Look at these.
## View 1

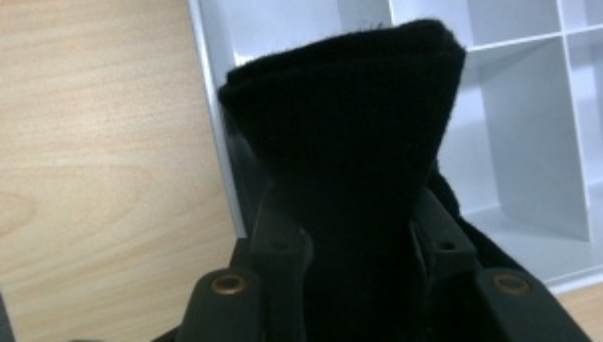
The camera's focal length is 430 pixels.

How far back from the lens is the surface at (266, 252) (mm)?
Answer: 76
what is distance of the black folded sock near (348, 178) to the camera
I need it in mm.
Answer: 79
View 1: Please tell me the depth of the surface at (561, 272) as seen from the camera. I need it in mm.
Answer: 136
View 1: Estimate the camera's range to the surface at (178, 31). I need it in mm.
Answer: 185
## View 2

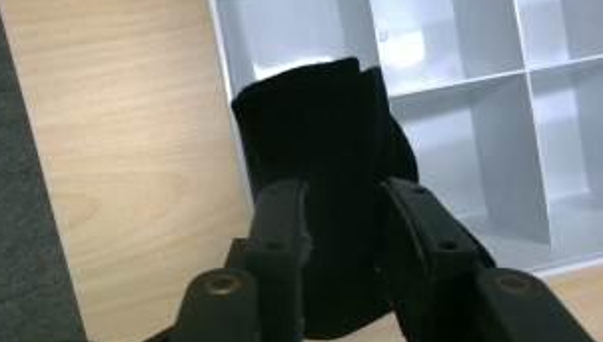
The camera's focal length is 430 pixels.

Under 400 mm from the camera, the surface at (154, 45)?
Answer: Yep
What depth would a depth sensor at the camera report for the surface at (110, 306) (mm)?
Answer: 225
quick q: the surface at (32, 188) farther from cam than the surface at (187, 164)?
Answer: Yep
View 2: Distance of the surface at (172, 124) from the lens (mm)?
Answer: 225
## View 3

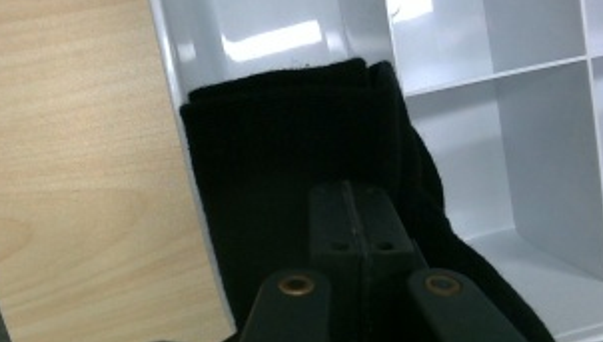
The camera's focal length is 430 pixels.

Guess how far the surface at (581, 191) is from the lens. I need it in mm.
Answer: 147
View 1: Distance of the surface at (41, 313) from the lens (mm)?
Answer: 180
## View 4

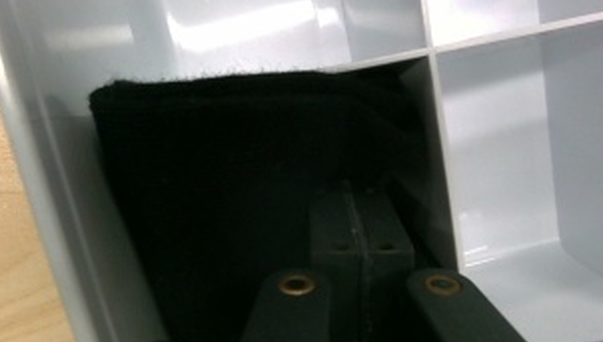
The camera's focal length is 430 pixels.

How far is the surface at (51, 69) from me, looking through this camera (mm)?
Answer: 61
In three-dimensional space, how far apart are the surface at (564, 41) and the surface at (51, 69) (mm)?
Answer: 131
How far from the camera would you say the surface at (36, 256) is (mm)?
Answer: 129
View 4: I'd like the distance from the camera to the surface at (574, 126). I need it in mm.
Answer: 130
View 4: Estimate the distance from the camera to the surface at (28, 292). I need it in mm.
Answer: 130
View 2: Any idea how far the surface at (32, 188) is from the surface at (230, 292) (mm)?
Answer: 941
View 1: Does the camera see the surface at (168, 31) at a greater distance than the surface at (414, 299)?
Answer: Yep
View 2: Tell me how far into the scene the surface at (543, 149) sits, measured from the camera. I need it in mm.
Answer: 241
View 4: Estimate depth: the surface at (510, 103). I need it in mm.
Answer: 138
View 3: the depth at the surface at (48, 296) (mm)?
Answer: 179
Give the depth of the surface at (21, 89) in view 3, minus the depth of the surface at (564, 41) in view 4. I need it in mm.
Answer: 44
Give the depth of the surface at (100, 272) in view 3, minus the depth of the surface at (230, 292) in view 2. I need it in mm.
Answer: 113
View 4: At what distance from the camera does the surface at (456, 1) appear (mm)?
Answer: 133
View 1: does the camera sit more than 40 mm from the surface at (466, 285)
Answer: Yep
